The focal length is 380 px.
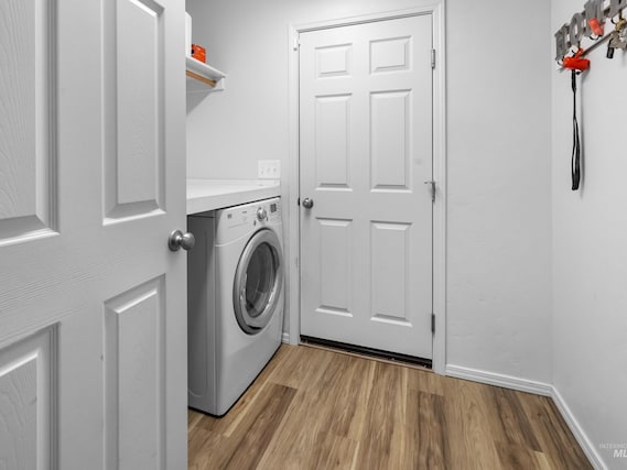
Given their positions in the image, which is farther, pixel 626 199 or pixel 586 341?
pixel 586 341

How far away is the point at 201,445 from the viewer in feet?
4.88

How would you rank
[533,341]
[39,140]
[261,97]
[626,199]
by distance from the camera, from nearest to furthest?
1. [39,140]
2. [626,199]
3. [533,341]
4. [261,97]

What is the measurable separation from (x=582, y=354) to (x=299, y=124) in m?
1.79

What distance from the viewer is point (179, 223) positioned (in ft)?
3.39

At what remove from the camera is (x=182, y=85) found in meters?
1.02

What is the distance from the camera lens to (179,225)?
103 cm

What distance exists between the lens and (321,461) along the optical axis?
1.42 metres

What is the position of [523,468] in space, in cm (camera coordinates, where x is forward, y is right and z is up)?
(141, 76, -85)

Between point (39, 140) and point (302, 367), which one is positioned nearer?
point (39, 140)

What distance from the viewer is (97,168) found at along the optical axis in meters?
0.74

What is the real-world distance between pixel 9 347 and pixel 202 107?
2.22 m

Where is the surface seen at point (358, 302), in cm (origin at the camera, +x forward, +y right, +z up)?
(228, 27, -40)

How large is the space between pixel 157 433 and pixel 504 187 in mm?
1833

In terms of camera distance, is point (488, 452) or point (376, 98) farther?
point (376, 98)

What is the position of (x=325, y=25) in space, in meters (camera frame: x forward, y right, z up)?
(2.21, 0.07, 1.21)

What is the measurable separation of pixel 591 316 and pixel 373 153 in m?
1.26

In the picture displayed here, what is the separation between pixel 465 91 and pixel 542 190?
2.05ft

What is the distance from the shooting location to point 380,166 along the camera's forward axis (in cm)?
217

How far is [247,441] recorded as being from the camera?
1511 millimetres

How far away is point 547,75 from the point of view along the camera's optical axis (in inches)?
73.2

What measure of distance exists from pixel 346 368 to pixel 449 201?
3.50 ft

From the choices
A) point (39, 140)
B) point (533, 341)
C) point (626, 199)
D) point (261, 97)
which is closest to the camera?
point (39, 140)
